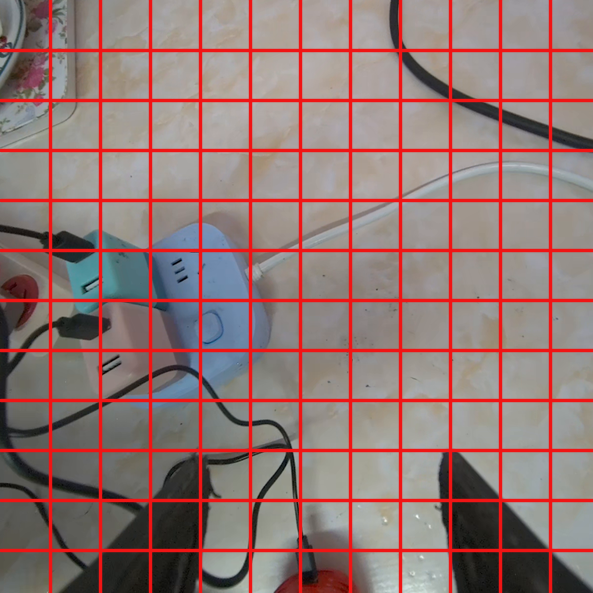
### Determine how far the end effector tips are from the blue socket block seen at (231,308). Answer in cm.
13.2 cm

